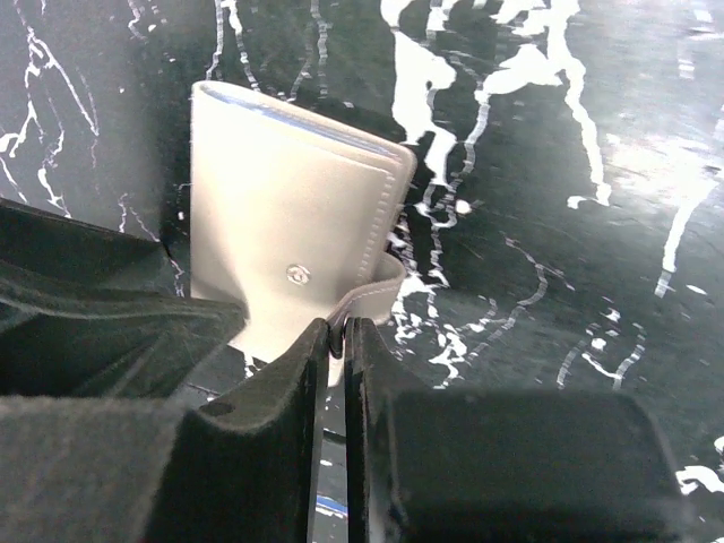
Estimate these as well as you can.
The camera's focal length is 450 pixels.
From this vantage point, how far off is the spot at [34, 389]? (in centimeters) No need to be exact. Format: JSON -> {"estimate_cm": 12}
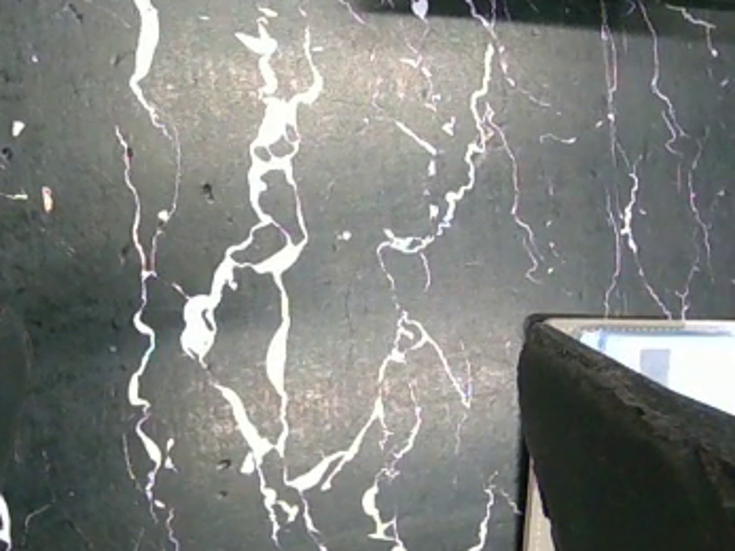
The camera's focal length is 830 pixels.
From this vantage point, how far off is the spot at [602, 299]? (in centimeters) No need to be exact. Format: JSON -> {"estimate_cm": 31}
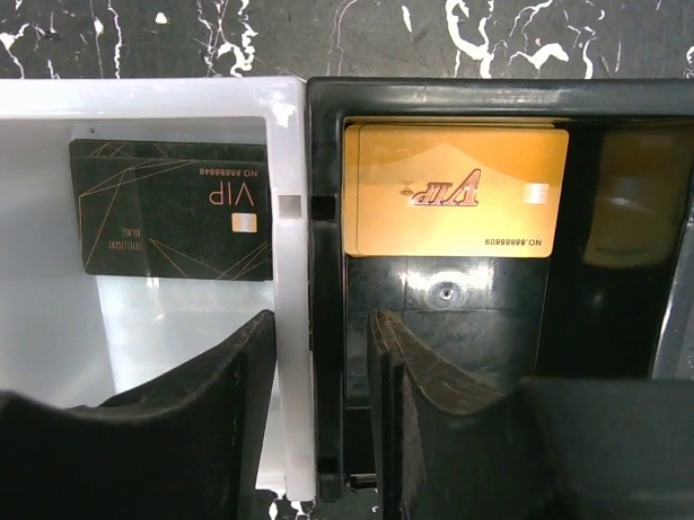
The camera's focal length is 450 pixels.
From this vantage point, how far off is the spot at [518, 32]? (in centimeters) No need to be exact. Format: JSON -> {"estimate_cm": 19}
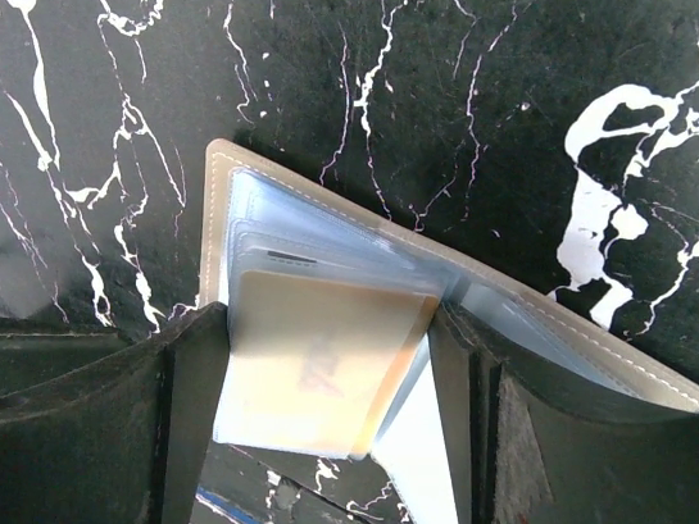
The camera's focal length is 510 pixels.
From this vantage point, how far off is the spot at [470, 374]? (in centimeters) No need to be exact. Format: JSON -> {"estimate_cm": 11}
